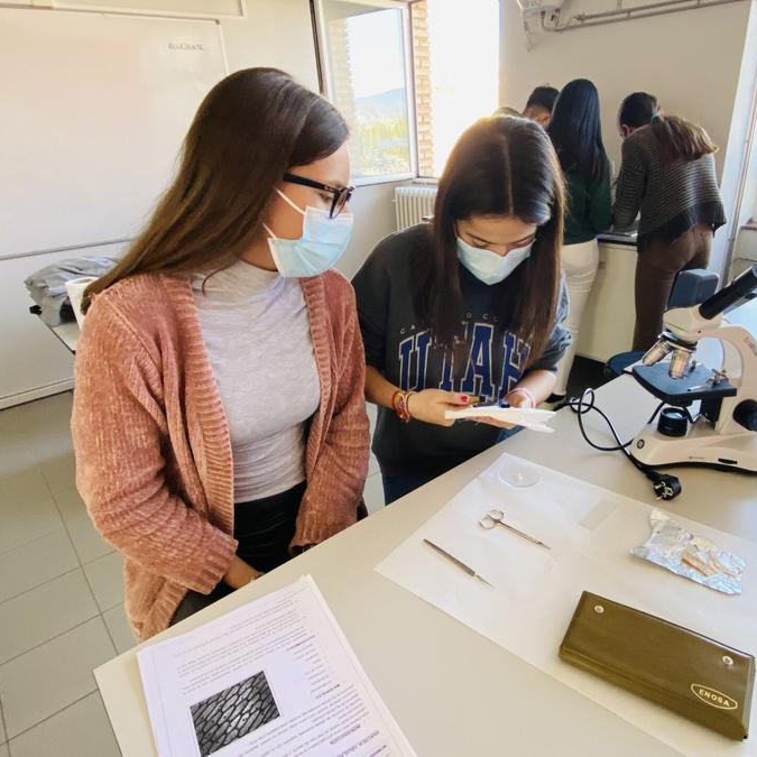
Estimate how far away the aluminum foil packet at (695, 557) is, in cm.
78.1
